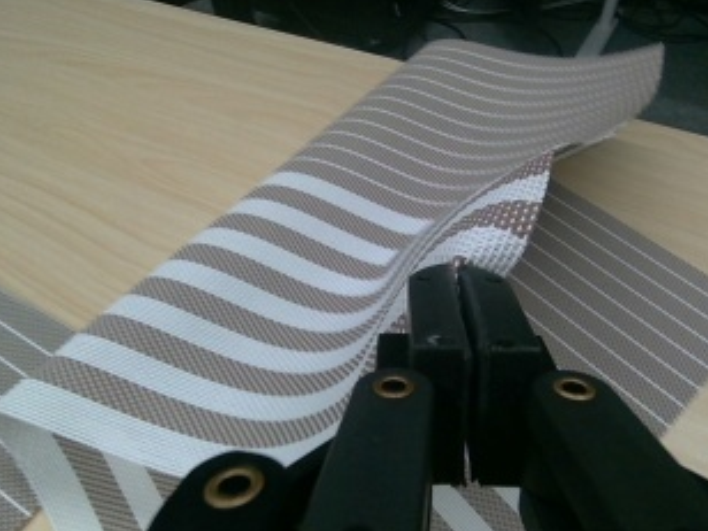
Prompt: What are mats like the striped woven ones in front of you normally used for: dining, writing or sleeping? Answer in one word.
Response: Dining

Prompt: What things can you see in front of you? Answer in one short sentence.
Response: I see striped woven placemats on a light wooden table, my black gripper, and some cables in the dark background.

Prompt: From where the camera is, is the lifted placemat near (309,293) the more distant one compared to point (697,47)?
Response: No.

Prompt: Say the depth of point (97,178). Report lengths in cm. Tell me briefly.
Response: Depth: 34.2 centimeters.

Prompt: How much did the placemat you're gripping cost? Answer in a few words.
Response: I can't tell from a photo.

Prompt: Depth check: which is nearer the camera, point (33,306) or point (196,357)? Tell me briefly.
Response: Going with point (196,357).

